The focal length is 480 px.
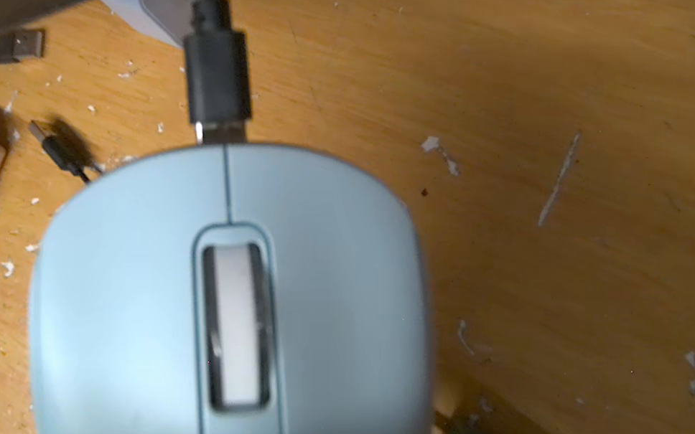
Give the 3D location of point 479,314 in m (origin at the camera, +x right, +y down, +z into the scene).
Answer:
(0.042, 0.030, 0.182)

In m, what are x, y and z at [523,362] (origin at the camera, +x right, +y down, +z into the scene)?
(0.054, 0.044, 0.180)

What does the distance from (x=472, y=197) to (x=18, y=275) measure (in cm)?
18.9

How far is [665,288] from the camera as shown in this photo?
0.18 metres

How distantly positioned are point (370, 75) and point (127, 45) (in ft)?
0.35

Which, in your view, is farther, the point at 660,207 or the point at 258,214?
the point at 660,207

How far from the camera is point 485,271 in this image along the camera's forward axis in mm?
183

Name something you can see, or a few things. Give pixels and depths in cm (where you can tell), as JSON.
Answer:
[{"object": "wireless mouse", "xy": [230, 360], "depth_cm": 6.1}, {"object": "black cable plug", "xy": [219, 77]}]

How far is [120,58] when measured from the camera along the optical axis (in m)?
0.19

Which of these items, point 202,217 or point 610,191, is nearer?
point 202,217

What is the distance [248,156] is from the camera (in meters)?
0.06

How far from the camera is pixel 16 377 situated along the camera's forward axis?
184 millimetres

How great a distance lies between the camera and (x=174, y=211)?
61mm

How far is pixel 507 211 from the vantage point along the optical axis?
0.18m

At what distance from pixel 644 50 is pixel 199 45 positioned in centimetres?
16.5

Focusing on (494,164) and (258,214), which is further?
(494,164)

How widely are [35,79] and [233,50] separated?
0.577ft

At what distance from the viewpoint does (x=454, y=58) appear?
7.41 inches
